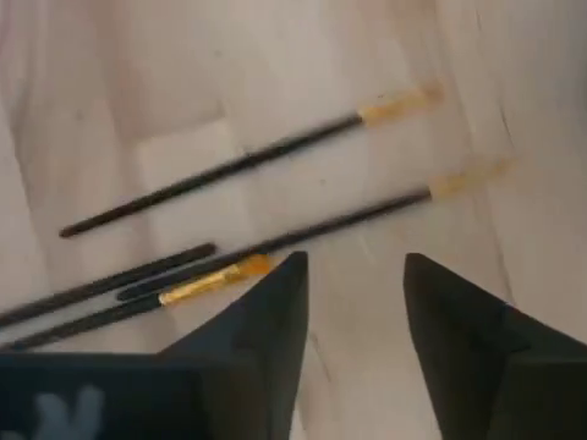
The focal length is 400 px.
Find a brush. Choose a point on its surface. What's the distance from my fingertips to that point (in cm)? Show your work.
Where the fingertips would meet: at (363, 289), depth ≈ 10.9 cm
Brush: at (369, 115), depth ≈ 16.0 cm
Ahead = object depth − fingertip depth = 16.0 − 10.9 = 5.1 cm
Right of the fingertips ≈ 0.8 cm
Down from the fingertips ≈ -6.2 cm
Distance = √(ahead² + right² + down²) = √(5.1² + 0.8² + (-6.2)²) = 8.1 cm
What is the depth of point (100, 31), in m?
0.168
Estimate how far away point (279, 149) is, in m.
0.162
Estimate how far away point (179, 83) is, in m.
0.165
